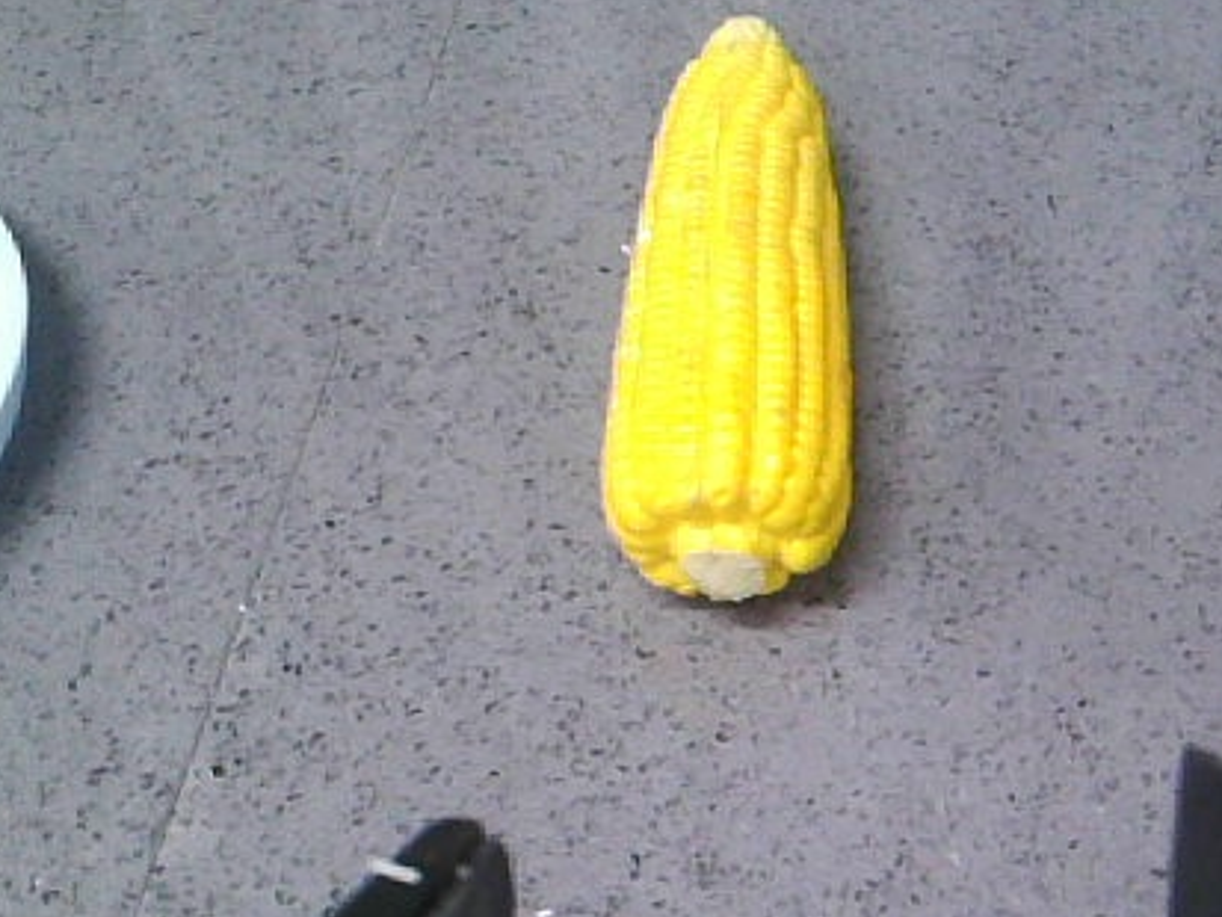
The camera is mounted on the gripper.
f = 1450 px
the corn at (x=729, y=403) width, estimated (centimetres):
4.7
